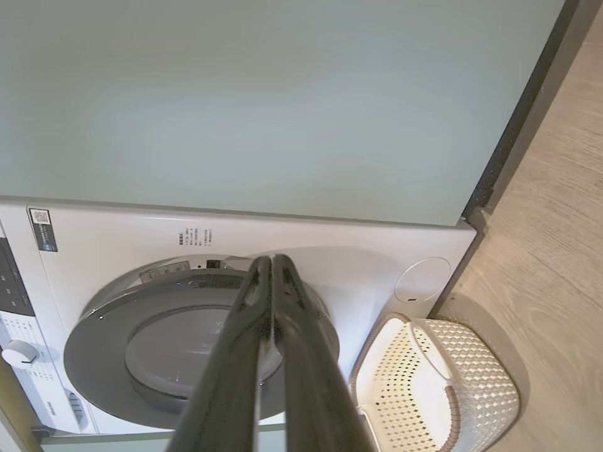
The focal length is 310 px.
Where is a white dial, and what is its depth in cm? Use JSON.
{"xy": [21, 353], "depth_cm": 50.4}
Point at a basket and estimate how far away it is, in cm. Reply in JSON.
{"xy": [423, 410], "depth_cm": 63.7}
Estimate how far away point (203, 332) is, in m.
0.553
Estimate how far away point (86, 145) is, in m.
0.348
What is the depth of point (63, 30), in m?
0.291
